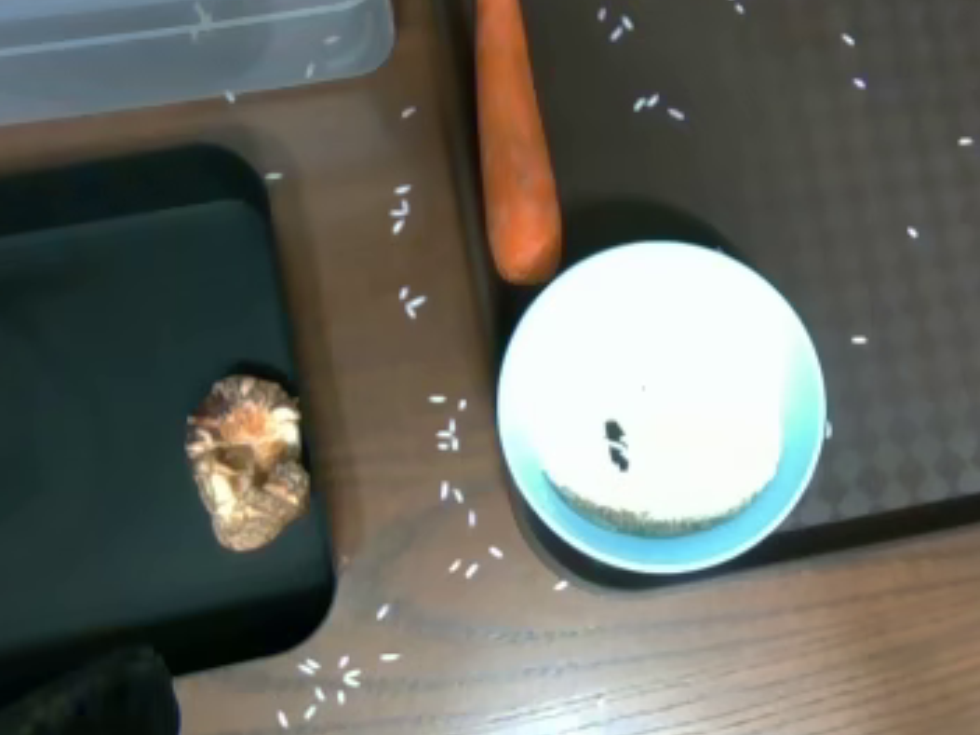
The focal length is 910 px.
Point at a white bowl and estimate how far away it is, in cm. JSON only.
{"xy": [660, 406], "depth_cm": 36.2}
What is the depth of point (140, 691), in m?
0.089
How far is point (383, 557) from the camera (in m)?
0.359
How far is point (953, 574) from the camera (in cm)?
38.2
